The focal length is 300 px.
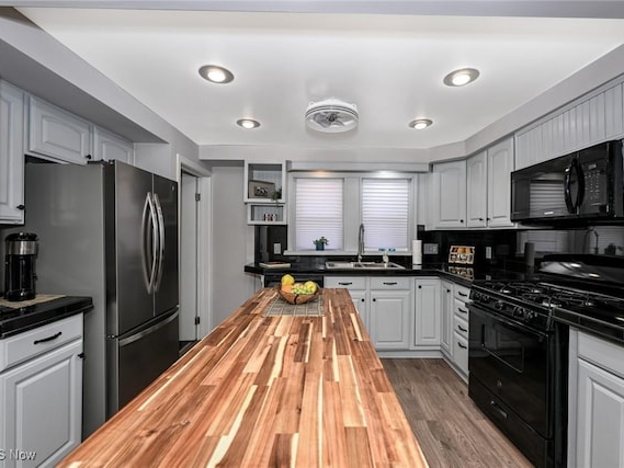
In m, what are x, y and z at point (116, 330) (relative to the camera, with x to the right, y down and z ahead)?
(-1.24, 0.62, 2.00)

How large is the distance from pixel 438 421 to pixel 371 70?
2485mm

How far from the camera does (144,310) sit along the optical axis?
2.27 meters

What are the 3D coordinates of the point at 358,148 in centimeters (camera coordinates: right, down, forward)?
(56, -102, 359)

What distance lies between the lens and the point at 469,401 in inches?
94.8

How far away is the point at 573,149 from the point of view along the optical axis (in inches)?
76.0

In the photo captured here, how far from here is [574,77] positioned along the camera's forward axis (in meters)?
1.86

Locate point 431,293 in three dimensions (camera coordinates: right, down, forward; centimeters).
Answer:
(130, 64, 322)

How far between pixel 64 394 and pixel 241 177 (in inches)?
111

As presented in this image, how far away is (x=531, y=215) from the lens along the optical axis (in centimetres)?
224

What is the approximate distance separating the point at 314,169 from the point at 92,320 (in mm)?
2555

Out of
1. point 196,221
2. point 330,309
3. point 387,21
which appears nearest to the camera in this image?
point 387,21

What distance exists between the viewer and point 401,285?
3.25 metres

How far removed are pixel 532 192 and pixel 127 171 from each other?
2918mm

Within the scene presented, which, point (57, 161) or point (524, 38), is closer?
point (524, 38)

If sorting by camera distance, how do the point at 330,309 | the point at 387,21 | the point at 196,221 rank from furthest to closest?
the point at 196,221, the point at 330,309, the point at 387,21

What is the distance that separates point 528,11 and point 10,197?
2663 mm

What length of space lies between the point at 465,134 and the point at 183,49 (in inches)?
107

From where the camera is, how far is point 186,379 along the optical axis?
3.12ft

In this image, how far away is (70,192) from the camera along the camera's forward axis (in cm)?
195

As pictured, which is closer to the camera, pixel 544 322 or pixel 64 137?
pixel 544 322

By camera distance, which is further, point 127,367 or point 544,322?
point 127,367

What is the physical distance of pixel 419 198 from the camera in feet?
12.6
